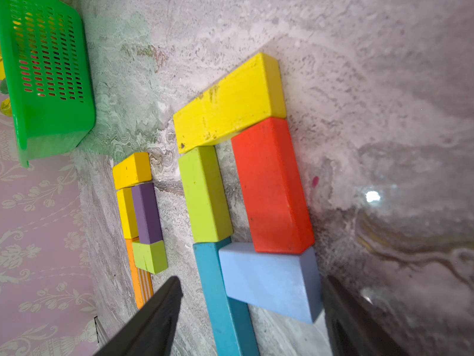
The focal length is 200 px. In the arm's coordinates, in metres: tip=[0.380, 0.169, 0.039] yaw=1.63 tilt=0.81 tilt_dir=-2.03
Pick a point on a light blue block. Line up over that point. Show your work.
Light blue block: at (273, 281)
Where the gripper would land: (266, 277)
Error right in the picture ≈ 0.005 m
Error up in the picture ≈ 0.001 m
Picture right, in the arm's axes = (cos(yaw), sin(yaw)) = (cos(1.63), sin(1.63)) = (-0.059, 0.998)
Picture up, in the arm's axes = (-sin(yaw), cos(yaw)) = (-0.998, -0.059)
Move = error right × picture right + error up × picture up = 0.005 × (-0.059, 0.998) + 0.001 × (-0.998, -0.059) = (-0.001, 0.005) m
Goal = tip + move = (0.380, 0.169) + (-0.001, 0.005) = (0.379, 0.174) m
Length of the move = √((-0.001)² + 0.005²) = 0.005 m
Lined up to begin with (within 0.02 m)? 0.005 < 0.02, so yes
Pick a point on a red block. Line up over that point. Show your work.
Red block: at (270, 179)
Where the gripper would land: (266, 277)
Error right in the picture ≈ 0.004 m
Error up in the picture ≈ 0.049 m
Picture right, in the arm's axes = (cos(yaw), sin(yaw)) = (cos(1.63), sin(1.63)) = (-0.059, 0.998)
Picture up, in the arm's axes = (-sin(yaw), cos(yaw)) = (-0.998, -0.059)
Move = error right × picture right + error up × picture up = 0.004 × (-0.059, 0.998) + 0.049 × (-0.998, -0.059) = (-0.049, 0.001) m
Goal = tip + move = (0.380, 0.169) + (-0.049, 0.001) = (0.331, 0.170) m
Length of the move = √((-0.049)² + 0.001²) = 0.049 m
Lined up to begin with (within 0.02 m)? 0.049 ≥ 0.02, so no
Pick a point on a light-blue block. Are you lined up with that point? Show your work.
Light-blue block: at (232, 327)
Where the gripper would land: (266, 277)
Error right in the picture ≈ -0.028 m
Error up in the picture ≈ -0.043 m
Picture right, in the arm's axes = (cos(yaw), sin(yaw)) = (cos(1.63), sin(1.63)) = (-0.059, 0.998)
Picture up, in the arm's axes = (-sin(yaw), cos(yaw)) = (-0.998, -0.059)
Move = error right × picture right + error up × picture up = -0.028 × (-0.059, 0.998) + (-0.043) × (-0.998, -0.059) = (0.045, -0.025) m
Goal = tip + move = (0.380, 0.169) + (0.045, -0.025) = (0.425, 0.144) m
Length of the move = √(0.045² + (-0.025)²) = 0.051 m
Lined up (within 0.02 m)? 0.051 ≥ 0.02, so no
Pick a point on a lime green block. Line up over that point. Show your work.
Lime green block: at (204, 193)
Where the gripper would land: (266, 277)
Error right in the picture ≈ -0.050 m
Error up in the picture ≈ 0.035 m
Picture right, in the arm's axes = (cos(yaw), sin(yaw)) = (cos(1.63), sin(1.63)) = (-0.059, 0.998)
Picture up, in the arm's axes = (-sin(yaw), cos(yaw)) = (-0.998, -0.059)
Move = error right × picture right + error up × picture up = -0.050 × (-0.059, 0.998) + 0.035 × (-0.998, -0.059) = (-0.032, -0.052) m
Goal = tip + move = (0.380, 0.169) + (-0.032, -0.052) = (0.348, 0.117) m
Length of the move = √((-0.032)² + (-0.052)²) = 0.061 m
Lined up to begin with (within 0.02 m)? 0.061 ≥ 0.02, so no
